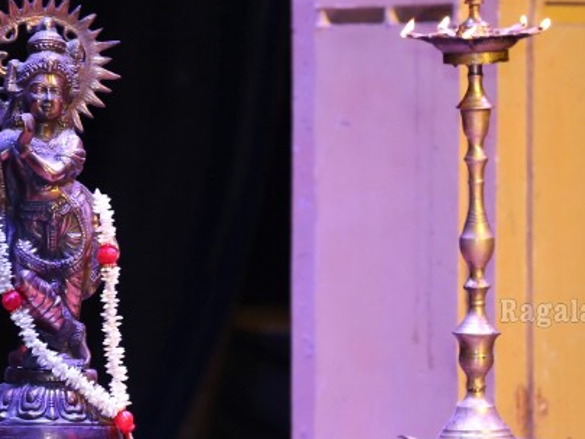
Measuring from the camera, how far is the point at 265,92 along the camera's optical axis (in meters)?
17.9

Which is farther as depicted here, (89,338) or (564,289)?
(89,338)

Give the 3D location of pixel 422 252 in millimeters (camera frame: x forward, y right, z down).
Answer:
(14375, 354, 91)

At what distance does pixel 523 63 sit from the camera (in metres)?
14.2

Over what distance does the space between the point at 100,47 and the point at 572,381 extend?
2.49 meters

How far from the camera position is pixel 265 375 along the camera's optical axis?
18.6 metres

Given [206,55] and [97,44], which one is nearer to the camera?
[97,44]

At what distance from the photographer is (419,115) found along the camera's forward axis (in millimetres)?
14371

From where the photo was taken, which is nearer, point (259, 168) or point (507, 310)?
point (507, 310)

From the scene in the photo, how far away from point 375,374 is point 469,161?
2.20 m

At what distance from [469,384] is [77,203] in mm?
1046

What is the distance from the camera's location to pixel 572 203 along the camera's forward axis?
14323mm

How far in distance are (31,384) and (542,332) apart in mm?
2471

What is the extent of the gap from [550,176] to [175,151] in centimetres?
425

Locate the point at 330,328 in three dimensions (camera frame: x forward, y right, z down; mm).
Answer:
(14630, 107, 303)

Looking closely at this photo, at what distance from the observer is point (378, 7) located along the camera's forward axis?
14451 millimetres

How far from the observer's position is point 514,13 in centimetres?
1417

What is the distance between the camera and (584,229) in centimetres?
1436

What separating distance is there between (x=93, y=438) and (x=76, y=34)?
1066 mm

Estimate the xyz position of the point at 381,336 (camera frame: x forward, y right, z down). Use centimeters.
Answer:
(1449, 25, 32)

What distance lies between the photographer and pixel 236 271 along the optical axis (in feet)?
59.7
